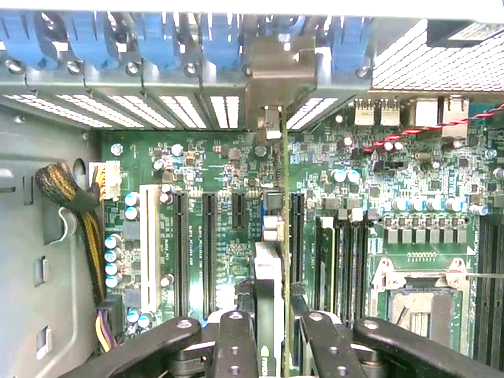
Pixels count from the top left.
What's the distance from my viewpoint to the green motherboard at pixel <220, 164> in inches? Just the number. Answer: 8.6
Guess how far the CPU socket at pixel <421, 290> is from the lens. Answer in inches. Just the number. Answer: 8.9
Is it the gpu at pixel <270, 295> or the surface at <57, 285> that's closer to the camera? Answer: gpu at pixel <270, 295>
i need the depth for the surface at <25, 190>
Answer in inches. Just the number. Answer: 5.8
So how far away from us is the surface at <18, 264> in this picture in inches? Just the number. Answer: 5.6
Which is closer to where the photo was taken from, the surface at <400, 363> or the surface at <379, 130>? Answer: surface at <400, 363>
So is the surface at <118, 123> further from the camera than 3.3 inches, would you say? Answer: Yes
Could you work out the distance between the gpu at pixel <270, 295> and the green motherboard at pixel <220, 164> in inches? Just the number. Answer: 4.5
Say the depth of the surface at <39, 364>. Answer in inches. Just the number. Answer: 6.3
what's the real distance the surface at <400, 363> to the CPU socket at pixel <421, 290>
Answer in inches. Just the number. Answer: 6.4
